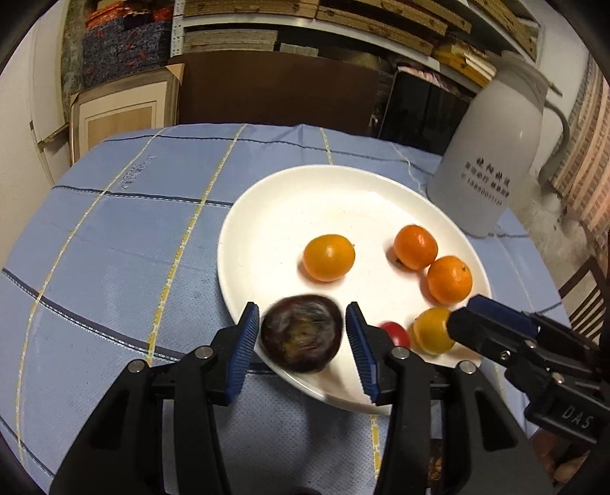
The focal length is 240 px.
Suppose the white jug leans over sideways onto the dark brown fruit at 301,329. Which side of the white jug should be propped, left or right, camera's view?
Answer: Left
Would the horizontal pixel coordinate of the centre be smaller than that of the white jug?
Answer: Yes
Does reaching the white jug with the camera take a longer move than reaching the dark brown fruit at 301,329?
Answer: Yes
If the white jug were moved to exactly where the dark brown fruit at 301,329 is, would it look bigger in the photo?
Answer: Yes
